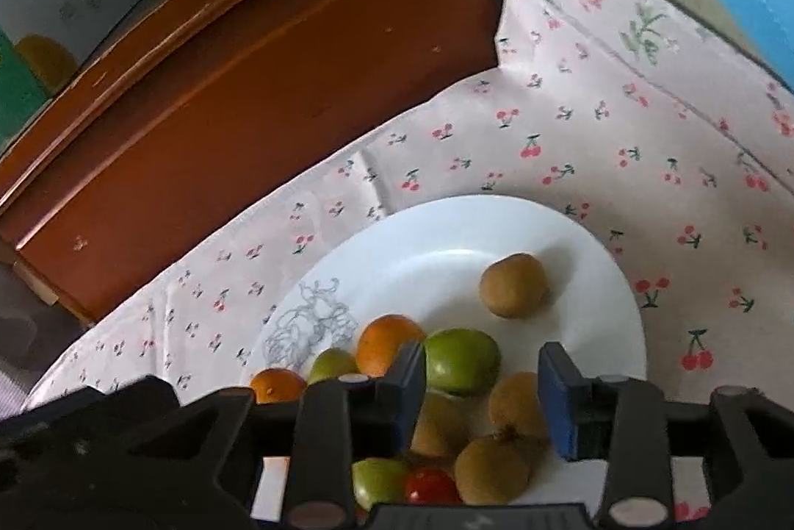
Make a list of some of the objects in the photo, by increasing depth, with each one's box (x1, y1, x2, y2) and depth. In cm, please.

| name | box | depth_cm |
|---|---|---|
| brown kiwi fruit | [453, 436, 530, 505] | 18.0 |
| red tomato | [405, 468, 462, 505] | 18.5 |
| brown kiwi fruit | [488, 372, 549, 441] | 18.9 |
| green fruit | [352, 458, 409, 512] | 19.3 |
| brown kiwi fruit | [411, 391, 470, 459] | 20.1 |
| green fruit | [424, 329, 500, 395] | 21.2 |
| brown kiwi fruit | [479, 253, 549, 319] | 23.0 |
| orange fruit | [355, 314, 425, 377] | 23.0 |
| orange fruit | [249, 368, 306, 404] | 23.7 |
| green fruit | [307, 348, 359, 384] | 24.5 |
| white plate | [249, 195, 646, 518] | 28.7 |

